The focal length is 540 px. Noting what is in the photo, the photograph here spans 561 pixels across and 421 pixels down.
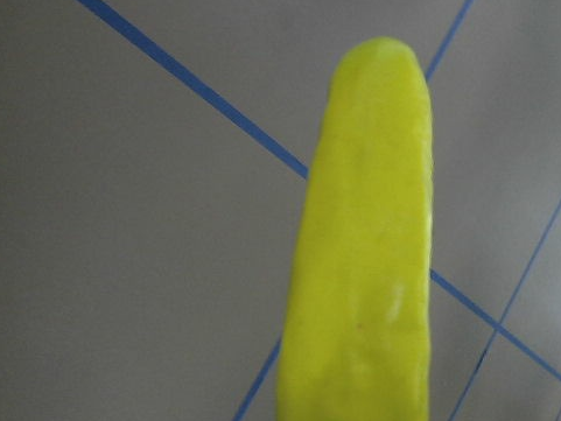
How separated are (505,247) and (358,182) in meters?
0.689

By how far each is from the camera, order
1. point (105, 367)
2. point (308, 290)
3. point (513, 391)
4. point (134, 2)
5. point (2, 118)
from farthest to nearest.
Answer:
point (513, 391) > point (105, 367) > point (134, 2) > point (2, 118) > point (308, 290)

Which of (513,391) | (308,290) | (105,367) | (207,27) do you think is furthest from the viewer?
(513,391)

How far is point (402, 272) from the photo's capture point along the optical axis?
0.413 ft

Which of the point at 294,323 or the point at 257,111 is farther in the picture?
the point at 257,111

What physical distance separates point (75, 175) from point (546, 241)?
714 millimetres

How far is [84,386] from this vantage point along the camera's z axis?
42.8 centimetres

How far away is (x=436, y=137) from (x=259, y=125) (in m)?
0.240

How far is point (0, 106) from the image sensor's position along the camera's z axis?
337 mm

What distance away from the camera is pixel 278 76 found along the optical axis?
44.8 centimetres

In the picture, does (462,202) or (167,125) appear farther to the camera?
(462,202)

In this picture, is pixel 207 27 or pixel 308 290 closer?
pixel 308 290

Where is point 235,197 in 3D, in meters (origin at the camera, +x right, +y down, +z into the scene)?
(-0.038, -0.011, 0.459)

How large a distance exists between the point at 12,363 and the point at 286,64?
303 mm

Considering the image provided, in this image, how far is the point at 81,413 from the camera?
43.3 cm

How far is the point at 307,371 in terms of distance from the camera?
0.408ft

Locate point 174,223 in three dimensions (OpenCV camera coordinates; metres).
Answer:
(-0.083, 0.010, 0.432)

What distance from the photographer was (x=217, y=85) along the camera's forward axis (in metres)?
0.419

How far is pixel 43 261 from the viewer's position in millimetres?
382

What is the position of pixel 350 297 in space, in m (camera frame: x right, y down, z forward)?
(0.016, 0.020, 0.125)

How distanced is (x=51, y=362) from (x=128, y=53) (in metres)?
0.229

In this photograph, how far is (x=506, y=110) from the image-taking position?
2.164 feet

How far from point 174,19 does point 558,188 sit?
655 millimetres
